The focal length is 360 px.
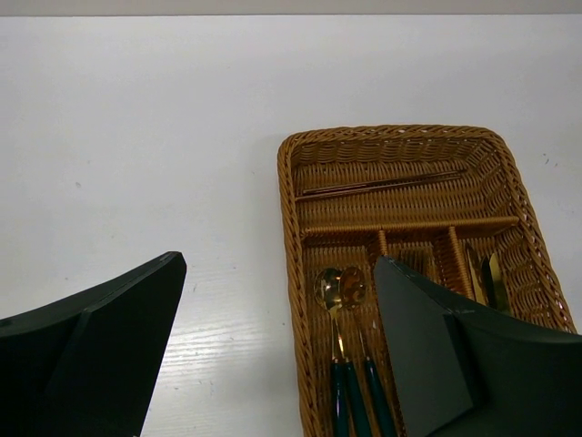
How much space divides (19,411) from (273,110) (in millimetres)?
473

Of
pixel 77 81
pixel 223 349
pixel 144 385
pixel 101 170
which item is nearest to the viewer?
pixel 144 385

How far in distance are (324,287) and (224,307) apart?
113 millimetres

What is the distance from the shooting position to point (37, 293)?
38.1 centimetres

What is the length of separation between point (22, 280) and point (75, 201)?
4.02 inches

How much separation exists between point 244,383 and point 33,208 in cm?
31.5

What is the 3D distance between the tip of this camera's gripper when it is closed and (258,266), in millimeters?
273

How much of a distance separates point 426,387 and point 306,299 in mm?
312

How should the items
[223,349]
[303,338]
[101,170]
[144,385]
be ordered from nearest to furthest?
[144,385] → [303,338] → [223,349] → [101,170]

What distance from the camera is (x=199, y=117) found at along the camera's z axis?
481 millimetres

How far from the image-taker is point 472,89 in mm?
553

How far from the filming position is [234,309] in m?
0.40

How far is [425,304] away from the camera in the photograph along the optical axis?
0.09m

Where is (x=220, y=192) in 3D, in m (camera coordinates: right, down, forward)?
(-0.088, -0.036, 0.446)

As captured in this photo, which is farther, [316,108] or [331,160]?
[316,108]

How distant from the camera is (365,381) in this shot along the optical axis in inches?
14.86

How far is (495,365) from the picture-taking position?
6.2 cm

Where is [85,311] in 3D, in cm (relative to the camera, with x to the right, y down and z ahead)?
(-4.9, 2.1, 8.5)

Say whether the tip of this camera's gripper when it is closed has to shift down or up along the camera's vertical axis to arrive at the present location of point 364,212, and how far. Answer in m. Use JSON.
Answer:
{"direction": "up", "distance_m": 0.028}

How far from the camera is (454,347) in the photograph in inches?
3.07

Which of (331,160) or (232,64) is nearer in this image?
(331,160)

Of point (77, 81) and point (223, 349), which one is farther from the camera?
point (77, 81)

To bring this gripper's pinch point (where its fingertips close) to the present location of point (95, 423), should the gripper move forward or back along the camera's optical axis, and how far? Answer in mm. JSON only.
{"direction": "back", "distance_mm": 62}

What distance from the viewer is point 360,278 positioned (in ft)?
1.33

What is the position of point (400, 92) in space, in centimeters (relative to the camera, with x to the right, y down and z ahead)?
(16.5, -19.4, 53.5)

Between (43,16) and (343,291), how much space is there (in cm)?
57.4

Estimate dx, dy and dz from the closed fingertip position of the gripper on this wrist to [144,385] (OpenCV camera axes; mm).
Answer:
(-41, 36, -35)
